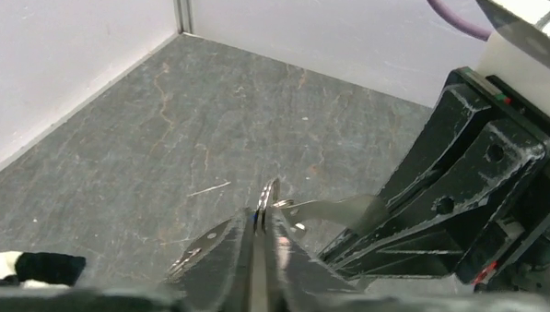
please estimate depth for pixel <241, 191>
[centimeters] It's about 60.9 centimeters away.
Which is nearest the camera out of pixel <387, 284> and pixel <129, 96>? The closer one is pixel <387, 284>.
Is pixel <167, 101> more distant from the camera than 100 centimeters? no
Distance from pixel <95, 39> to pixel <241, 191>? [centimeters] 41.9 centimeters
